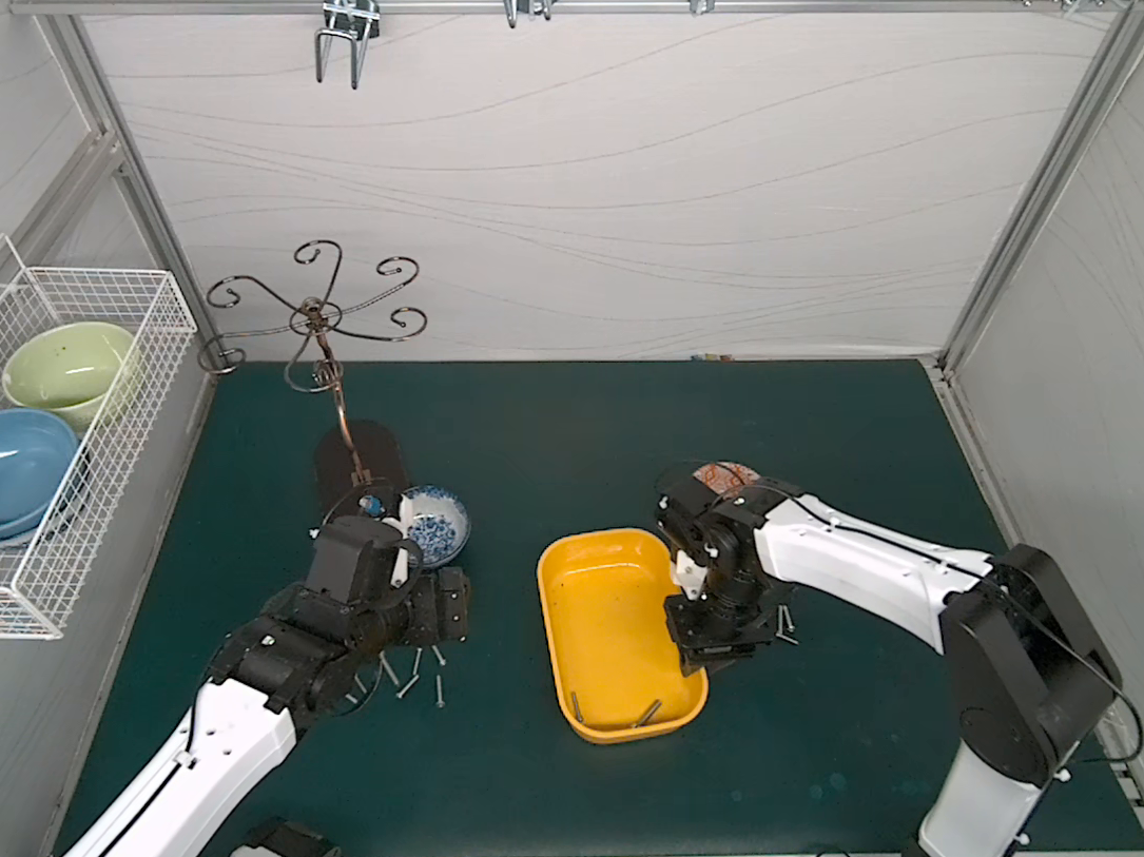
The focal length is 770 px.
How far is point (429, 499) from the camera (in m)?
1.017
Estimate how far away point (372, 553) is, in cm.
60.8
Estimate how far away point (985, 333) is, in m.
1.203
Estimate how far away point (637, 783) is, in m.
0.841
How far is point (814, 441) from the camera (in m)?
1.136
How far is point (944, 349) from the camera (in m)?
1.259
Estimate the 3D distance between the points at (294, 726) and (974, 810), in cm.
50.8
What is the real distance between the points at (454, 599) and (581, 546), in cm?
25.5
